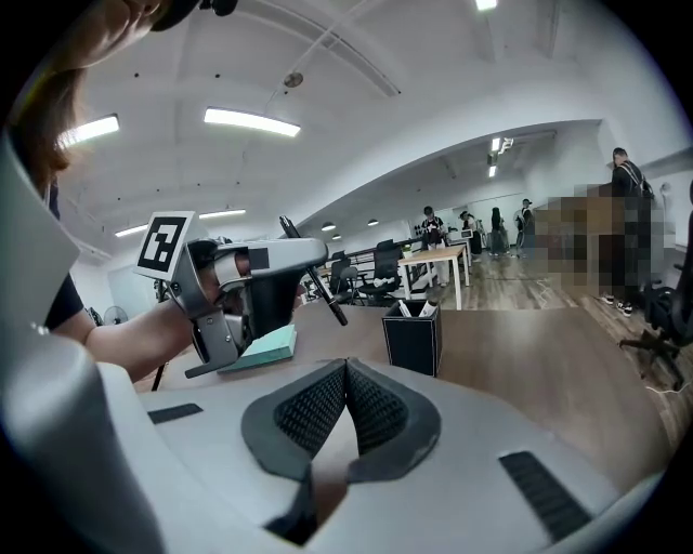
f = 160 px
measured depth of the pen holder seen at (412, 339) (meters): 0.24
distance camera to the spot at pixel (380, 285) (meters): 2.20
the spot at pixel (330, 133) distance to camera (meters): 2.67
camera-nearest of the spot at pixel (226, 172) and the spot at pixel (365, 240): spot at pixel (226, 172)
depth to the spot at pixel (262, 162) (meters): 3.09
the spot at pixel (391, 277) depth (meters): 2.28
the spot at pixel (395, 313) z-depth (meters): 0.31
